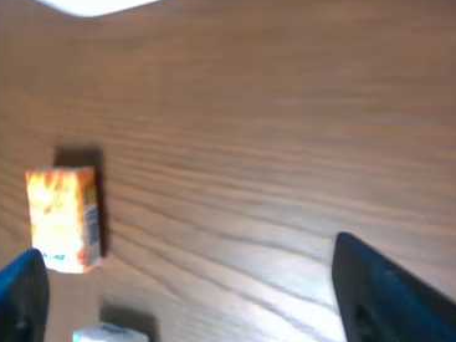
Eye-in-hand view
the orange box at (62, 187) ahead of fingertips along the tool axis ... 6.5 in.
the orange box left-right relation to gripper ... Left.
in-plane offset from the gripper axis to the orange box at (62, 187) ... Left: 3.2 in and down: 3.2 in.
